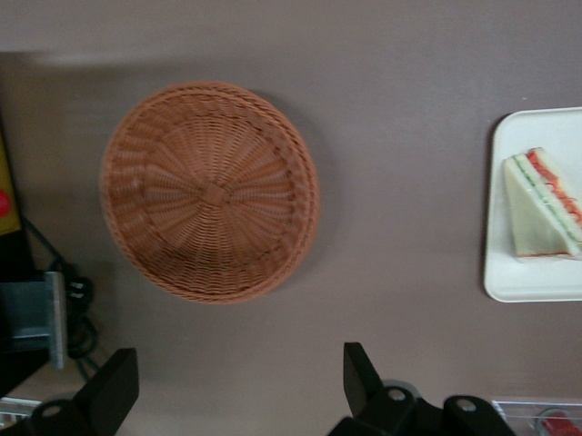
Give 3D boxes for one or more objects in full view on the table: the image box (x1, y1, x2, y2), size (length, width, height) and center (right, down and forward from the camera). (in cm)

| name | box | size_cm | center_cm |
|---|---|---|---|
| brown wicker basket | [101, 82, 320, 303] | [28.2, 27.9, 6.1] | [-10.6, -2.9, 48.5] |

